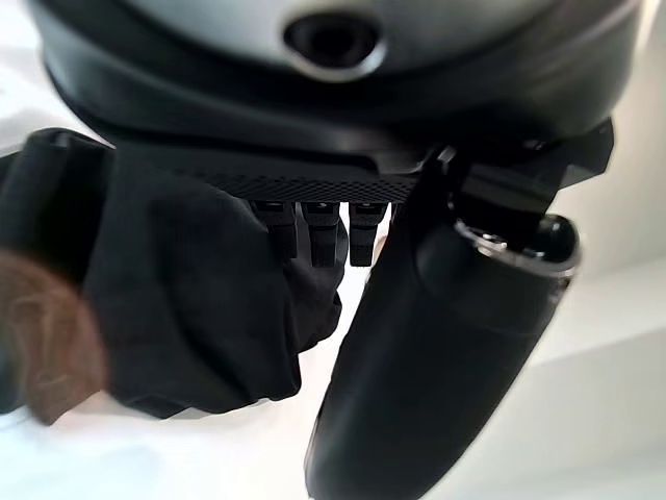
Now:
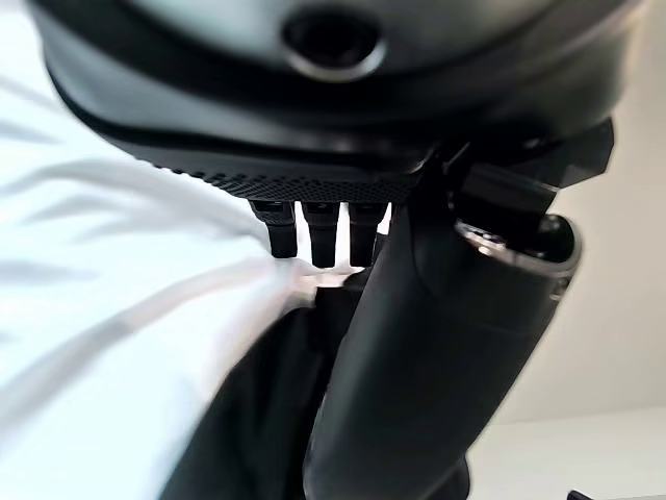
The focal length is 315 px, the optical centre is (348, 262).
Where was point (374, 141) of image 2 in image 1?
on the gripper
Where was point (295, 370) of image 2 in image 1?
[71, 177]
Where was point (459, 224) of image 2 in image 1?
on the gripper
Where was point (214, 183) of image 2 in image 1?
on the gripper
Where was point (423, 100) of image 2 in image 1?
on the gripper
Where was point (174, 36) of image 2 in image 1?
on the gripper
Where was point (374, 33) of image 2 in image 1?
on the gripper
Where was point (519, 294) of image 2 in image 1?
on the gripper
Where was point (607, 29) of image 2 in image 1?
on the gripper
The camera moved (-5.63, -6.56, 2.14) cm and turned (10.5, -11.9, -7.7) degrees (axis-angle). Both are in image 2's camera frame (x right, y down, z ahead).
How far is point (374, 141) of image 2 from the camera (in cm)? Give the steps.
Same point in image 1: it moves with the camera, so can't triangulate
Depth by eye: about 5.3 cm
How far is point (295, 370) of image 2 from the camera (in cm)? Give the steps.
Same point in image 1: (71, 177)
Lens distortion: small
Corrected for the turn = (71, 177) rotated by (-10.5, 11.9, 7.7) degrees = (185, 218)
Disparity in y = 218 - 370 = -152 px
Pixels from centre = 218 - 262 = -44 px
Depth = (focal length * move down - pixels from centre * move ahead) / disparity = (315 * (-6.56) - (-44) * 2.14) / (-152) = (-2066.4 - (-94.16)) / (-152) = -1972.24 / (-152) = 13.0 cm
